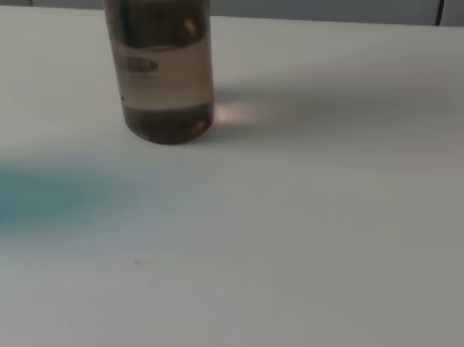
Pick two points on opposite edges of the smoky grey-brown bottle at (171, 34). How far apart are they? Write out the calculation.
Actual size ≈ 6.1 cm
Edges: (111, 38), (210, 33)
Size in pixels = √((210 − 111)² + (38 − 33)²) = 99 px
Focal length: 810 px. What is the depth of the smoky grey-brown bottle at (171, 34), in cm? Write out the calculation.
Depth = focal length × actual size / size in pixels = 810 × 6.1 / 99 = 49.9 cm
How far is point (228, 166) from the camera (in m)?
0.539
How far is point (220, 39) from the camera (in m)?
0.638
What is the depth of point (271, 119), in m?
0.575
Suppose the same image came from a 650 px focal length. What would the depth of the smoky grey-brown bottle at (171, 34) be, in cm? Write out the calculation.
Depth = focal length × actual size / size in pixels = 650 × 6.1 / 99 = 40.1 cm
